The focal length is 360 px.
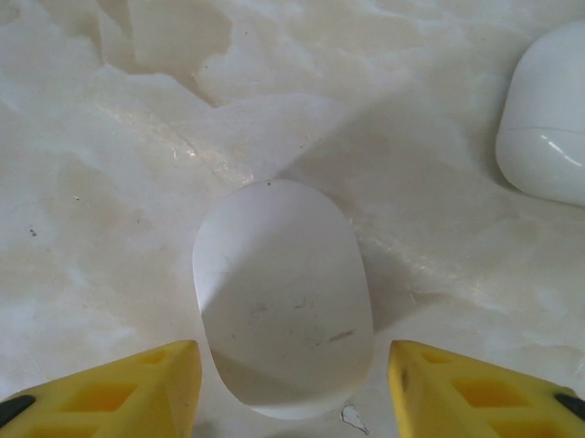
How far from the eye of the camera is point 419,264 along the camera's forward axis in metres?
0.108

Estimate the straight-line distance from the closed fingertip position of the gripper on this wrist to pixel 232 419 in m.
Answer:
0.040

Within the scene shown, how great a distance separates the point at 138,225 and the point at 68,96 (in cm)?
4.3

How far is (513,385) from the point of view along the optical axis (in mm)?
67

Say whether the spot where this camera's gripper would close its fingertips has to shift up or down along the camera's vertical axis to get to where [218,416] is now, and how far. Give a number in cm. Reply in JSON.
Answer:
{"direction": "down", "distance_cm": 2.7}

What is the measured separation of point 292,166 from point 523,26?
7.6 cm

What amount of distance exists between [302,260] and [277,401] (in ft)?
0.118

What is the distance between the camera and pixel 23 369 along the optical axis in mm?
113

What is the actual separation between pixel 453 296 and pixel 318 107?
70mm

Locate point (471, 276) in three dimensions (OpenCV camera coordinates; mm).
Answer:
(54, 16, 109)

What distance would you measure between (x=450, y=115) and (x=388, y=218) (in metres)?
0.035

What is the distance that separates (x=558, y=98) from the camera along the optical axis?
0.275 ft

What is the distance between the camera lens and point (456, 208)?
0.349ft

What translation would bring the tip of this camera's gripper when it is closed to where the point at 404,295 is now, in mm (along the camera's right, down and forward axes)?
(33, -13, 16)

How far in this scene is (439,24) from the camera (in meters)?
0.101

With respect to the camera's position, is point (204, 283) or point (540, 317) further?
point (540, 317)

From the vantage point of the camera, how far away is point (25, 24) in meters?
0.101

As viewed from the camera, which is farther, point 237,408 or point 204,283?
point 237,408

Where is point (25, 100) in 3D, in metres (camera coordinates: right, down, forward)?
(-0.078, -0.036, 0.104)

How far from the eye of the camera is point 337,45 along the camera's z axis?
0.102 metres

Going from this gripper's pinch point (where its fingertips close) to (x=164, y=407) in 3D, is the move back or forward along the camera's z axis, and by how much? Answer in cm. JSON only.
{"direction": "back", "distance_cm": 2.4}

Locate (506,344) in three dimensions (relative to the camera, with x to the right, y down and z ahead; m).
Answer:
(0.067, 0.038, 0.111)

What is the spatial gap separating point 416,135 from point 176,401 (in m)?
0.092

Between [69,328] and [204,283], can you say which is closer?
[204,283]

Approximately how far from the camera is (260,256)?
8.4 centimetres
